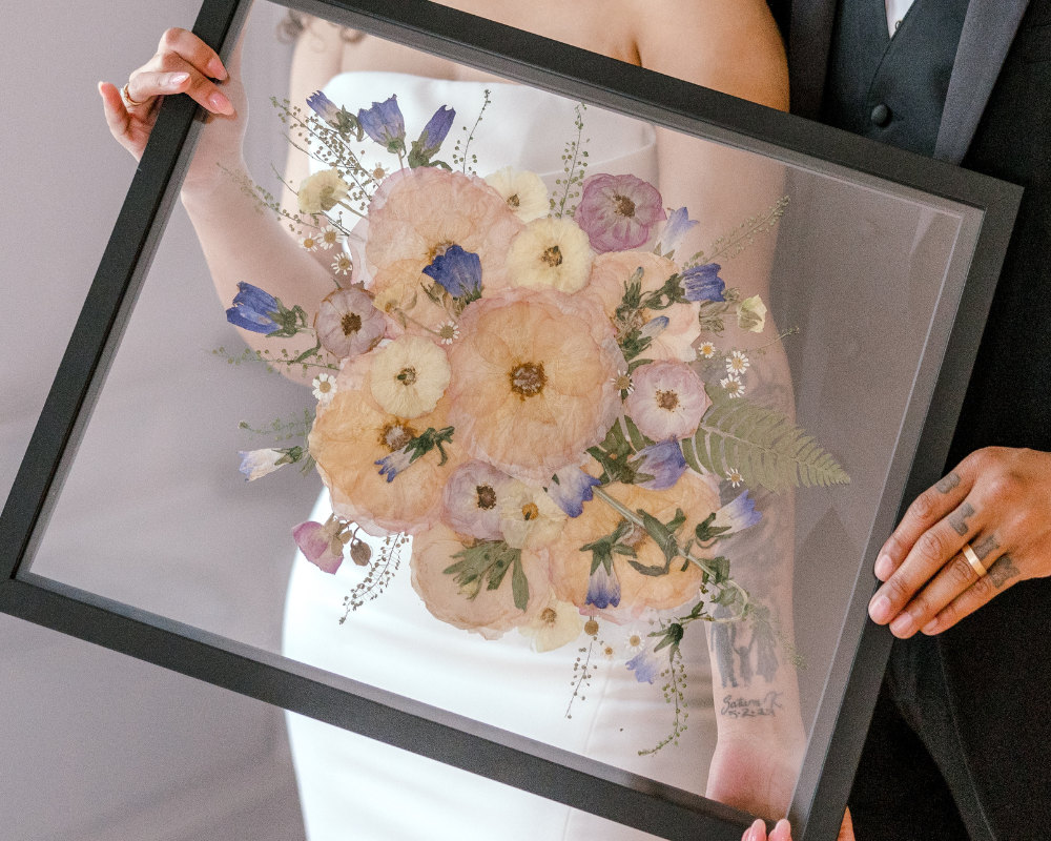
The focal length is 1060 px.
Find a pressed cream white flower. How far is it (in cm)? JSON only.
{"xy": [551, 255], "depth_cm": 57.6}
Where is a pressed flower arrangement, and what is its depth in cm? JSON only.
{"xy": [521, 391], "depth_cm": 57.3}
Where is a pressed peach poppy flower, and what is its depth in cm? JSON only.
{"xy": [532, 381], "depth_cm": 57.4}
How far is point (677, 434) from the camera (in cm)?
57.4
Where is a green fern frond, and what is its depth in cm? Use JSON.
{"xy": [760, 447], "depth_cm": 58.1}
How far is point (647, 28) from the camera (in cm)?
68.6
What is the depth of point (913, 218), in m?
0.578
